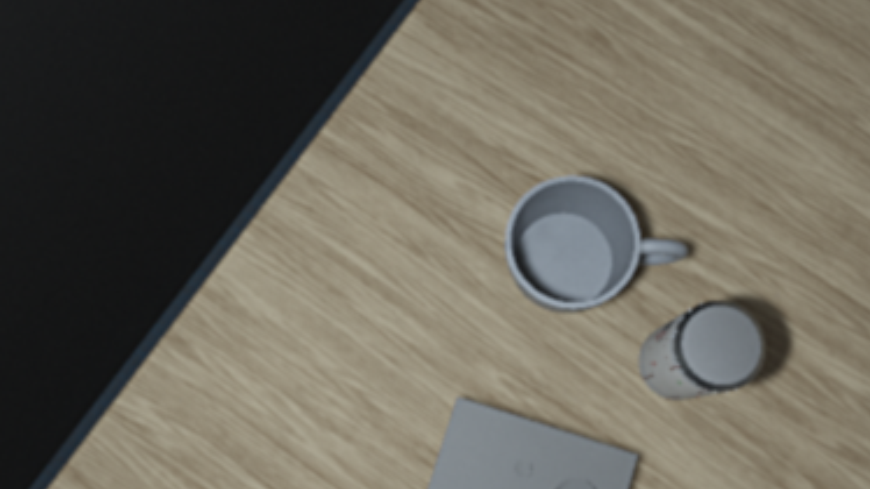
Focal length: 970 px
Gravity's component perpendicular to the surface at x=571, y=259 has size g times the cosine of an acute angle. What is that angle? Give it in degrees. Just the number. 0
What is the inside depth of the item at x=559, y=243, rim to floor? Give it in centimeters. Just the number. 7
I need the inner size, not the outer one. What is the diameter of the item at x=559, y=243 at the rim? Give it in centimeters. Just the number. 8
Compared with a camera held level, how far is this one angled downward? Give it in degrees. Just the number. 78
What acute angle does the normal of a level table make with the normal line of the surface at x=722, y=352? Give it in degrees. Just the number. 0
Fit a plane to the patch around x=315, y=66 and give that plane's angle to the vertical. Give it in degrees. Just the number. 0
